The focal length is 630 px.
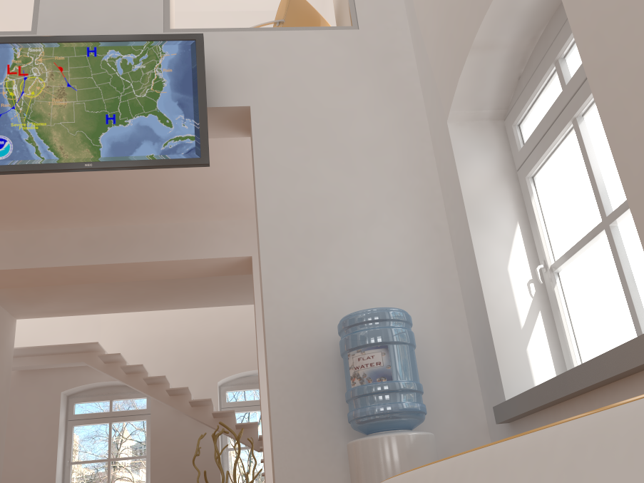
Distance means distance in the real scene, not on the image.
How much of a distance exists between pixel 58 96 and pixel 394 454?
2716mm

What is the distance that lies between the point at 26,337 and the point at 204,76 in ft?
24.0

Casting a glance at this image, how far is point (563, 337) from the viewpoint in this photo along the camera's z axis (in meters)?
3.13

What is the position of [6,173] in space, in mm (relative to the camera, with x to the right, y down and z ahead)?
(-1797, -389, 3566)

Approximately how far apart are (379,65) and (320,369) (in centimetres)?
207

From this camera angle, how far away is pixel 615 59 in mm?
2052

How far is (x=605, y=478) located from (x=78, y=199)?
18.7 feet

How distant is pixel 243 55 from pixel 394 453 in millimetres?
2670

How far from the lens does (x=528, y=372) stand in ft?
10.2

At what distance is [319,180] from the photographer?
12.5 feet

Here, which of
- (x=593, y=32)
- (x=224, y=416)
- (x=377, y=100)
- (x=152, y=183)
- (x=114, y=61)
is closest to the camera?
(x=593, y=32)

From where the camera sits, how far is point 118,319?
980 cm

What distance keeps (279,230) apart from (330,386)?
934 mm

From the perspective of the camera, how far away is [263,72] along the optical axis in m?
4.09

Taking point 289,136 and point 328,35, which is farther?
point 328,35

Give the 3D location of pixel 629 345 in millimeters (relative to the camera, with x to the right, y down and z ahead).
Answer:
(937, 318, 1945)

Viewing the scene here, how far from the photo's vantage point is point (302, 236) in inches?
143

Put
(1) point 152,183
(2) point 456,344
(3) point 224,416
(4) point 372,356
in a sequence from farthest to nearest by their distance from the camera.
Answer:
(3) point 224,416, (1) point 152,183, (2) point 456,344, (4) point 372,356

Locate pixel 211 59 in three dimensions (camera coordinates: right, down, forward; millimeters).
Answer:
(-716, -1176, 4086)

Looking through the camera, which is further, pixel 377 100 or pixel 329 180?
pixel 377 100

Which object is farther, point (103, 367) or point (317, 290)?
point (103, 367)

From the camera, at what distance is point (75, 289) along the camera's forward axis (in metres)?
7.63

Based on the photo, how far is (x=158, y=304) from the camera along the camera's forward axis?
844 centimetres
